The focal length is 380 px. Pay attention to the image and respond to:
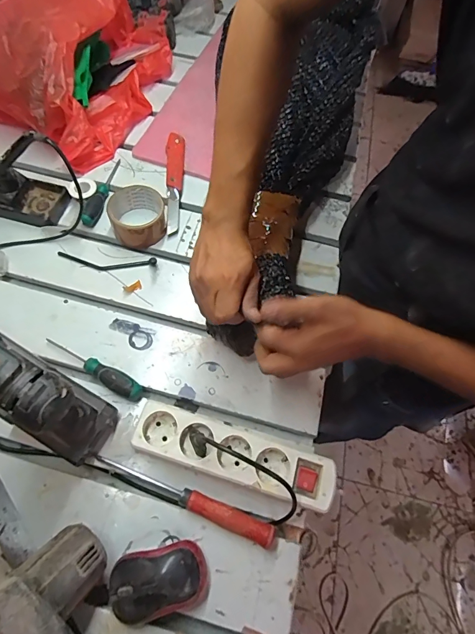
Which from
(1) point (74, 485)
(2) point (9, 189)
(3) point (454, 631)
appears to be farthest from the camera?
(3) point (454, 631)

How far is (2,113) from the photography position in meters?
0.663

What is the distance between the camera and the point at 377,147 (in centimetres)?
188.1

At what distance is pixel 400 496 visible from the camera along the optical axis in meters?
1.227

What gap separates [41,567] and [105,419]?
0.145 meters

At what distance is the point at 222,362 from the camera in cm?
52.2

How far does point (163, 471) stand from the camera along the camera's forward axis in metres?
0.456

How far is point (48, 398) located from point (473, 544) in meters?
1.351

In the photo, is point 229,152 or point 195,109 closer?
point 229,152

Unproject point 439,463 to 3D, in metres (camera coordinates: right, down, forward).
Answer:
(0.639, 0.461, 1.273)

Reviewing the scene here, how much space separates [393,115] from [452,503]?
1817 millimetres

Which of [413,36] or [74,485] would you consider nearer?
[74,485]

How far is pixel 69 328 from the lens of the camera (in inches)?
20.65

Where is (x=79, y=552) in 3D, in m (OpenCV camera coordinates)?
(-0.149, 0.220, 0.374)

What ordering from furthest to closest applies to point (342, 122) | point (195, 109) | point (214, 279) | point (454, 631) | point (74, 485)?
point (454, 631)
point (195, 109)
point (342, 122)
point (74, 485)
point (214, 279)

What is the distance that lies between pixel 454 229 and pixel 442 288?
0.055m

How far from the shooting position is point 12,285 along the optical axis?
1.797 ft

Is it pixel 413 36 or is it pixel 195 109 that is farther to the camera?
pixel 413 36

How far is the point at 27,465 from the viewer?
0.449 metres

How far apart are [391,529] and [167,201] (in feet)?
3.733

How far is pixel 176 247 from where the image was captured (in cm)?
59.7

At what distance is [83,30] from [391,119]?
1.856 meters

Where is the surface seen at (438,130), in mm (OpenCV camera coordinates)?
(180, -168, 339)
